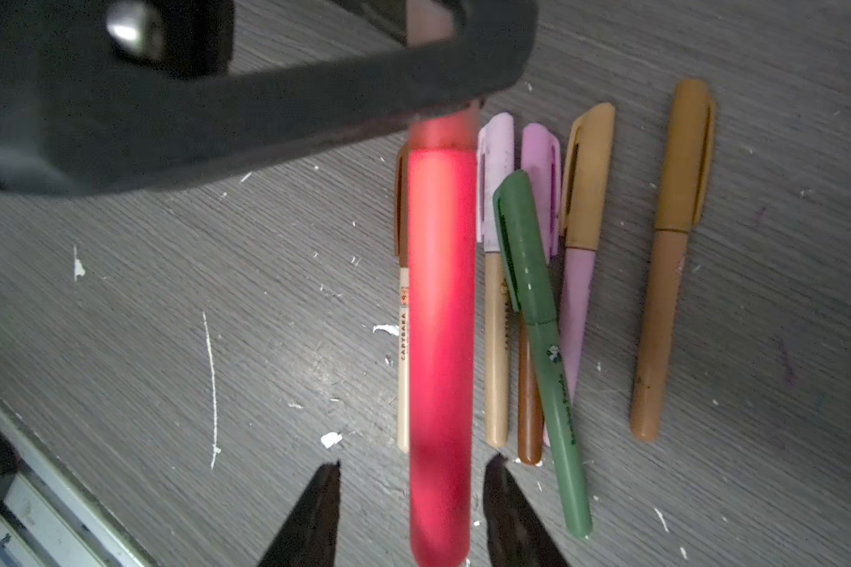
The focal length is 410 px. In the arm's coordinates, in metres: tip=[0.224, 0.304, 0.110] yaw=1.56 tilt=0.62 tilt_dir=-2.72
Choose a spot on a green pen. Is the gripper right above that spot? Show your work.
Green pen: at (521, 247)
Where the gripper would land: (410, 482)
Offset right in the picture ≈ 0.024 m
Offset up in the picture ≈ 0.057 m
Picture right, in the arm's axes = (cos(yaw), sin(yaw)) = (cos(1.56), sin(1.56)) = (0.011, 1.000)
Picture up, in the arm's axes = (-sin(yaw), cos(yaw)) = (-1.000, 0.011)
Move = offset right * picture right + offset up * picture up = 0.024 * (0.011, 1.000) + 0.057 * (-1.000, 0.011) = (-0.057, 0.025) m
New position = tip + move = (0.224, 0.304) + (-0.057, 0.025) = (0.167, 0.329) m
Distance to move = sqrt((-0.057)^2 + 0.025^2) = 0.062 m
Lined up (within 0.02 m)? 0.062 >= 0.02, so no
